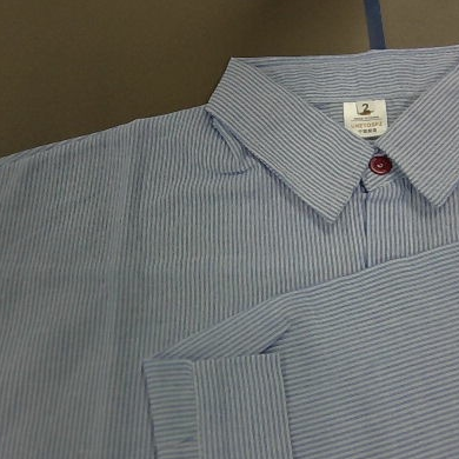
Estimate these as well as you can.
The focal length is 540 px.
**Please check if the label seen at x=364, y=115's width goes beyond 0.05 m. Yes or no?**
no

